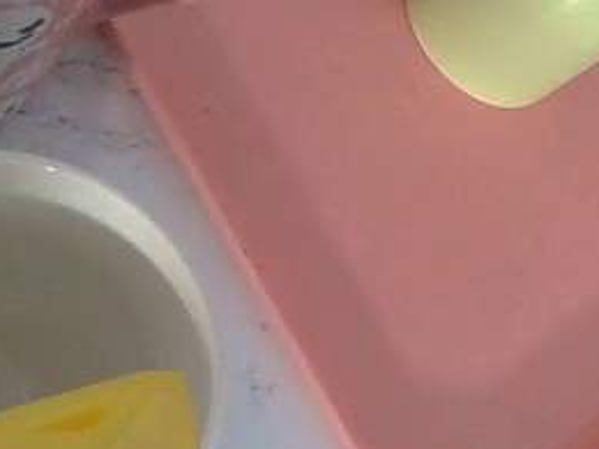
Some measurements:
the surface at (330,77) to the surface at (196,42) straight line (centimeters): 5
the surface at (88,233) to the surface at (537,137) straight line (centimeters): 24
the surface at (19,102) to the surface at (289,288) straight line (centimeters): 10
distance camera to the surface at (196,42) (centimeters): 31
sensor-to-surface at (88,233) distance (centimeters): 19
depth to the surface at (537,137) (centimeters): 37
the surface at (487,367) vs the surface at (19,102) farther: surface at (487,367)
